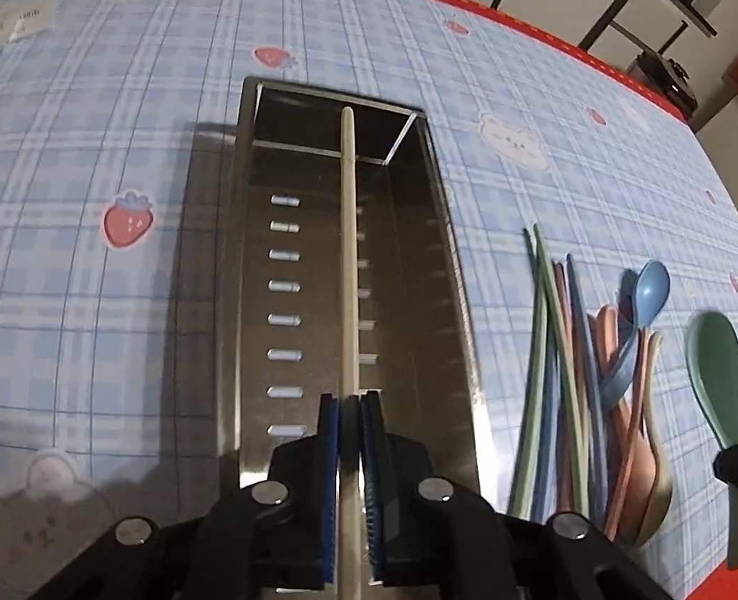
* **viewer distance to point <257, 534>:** 7 centimetres
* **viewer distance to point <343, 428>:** 11 centimetres
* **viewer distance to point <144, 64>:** 22 centimetres
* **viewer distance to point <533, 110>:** 35 centimetres
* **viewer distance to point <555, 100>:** 38 centimetres
